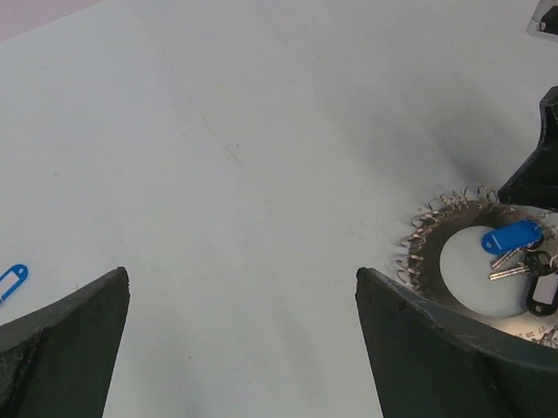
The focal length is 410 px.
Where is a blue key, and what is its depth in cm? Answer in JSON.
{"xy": [518, 234], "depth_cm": 37.0}
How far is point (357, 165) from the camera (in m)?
0.426
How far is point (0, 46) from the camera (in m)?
0.538
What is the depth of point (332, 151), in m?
0.435
